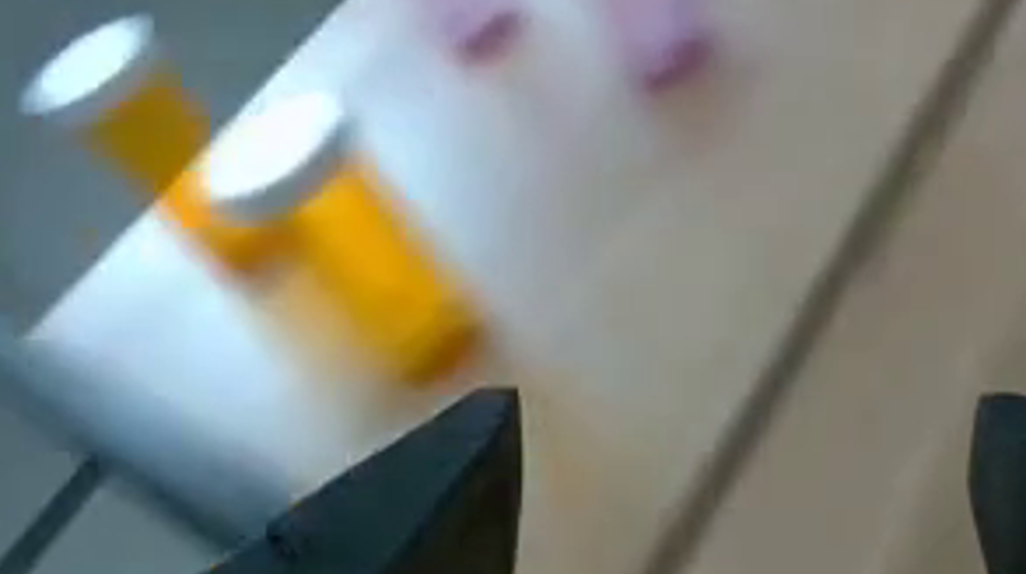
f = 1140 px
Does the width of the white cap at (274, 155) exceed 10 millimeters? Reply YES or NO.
YES
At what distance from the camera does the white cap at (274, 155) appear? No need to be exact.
197 millimeters
